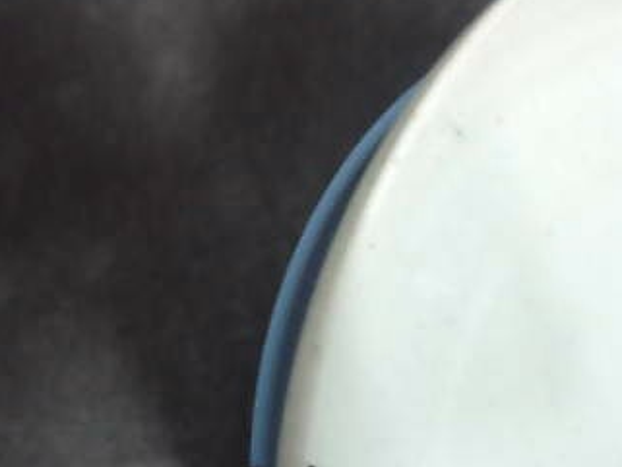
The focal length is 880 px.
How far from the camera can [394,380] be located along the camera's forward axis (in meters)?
0.13

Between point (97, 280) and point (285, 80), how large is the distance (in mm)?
62

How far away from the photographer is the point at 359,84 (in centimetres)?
20.6

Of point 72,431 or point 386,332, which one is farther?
point 72,431

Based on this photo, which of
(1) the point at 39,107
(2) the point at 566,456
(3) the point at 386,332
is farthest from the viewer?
(1) the point at 39,107

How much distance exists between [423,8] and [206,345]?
9.6cm

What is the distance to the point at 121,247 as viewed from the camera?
18.2 centimetres

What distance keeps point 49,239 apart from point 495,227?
0.292 feet

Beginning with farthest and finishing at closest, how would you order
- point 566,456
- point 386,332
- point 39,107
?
point 39,107 → point 566,456 → point 386,332

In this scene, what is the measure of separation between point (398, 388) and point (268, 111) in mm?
85

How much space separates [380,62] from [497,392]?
92 mm

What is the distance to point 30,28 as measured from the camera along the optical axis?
182 millimetres

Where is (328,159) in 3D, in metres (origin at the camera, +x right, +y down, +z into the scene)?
(0.004, -0.017, 0.200)

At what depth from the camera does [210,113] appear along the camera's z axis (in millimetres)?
193

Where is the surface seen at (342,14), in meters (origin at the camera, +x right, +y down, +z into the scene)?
(0.007, -0.051, 0.207)

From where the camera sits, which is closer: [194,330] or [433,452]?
[433,452]

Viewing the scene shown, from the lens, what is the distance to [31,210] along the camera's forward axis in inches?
6.96

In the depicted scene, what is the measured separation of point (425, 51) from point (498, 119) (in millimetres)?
76

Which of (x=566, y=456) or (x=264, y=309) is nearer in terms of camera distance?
(x=566, y=456)

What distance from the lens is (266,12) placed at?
20.1cm

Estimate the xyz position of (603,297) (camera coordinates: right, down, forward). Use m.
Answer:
(0.052, 0.011, 0.158)

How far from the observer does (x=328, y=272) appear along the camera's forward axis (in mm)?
112

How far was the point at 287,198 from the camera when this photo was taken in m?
0.20
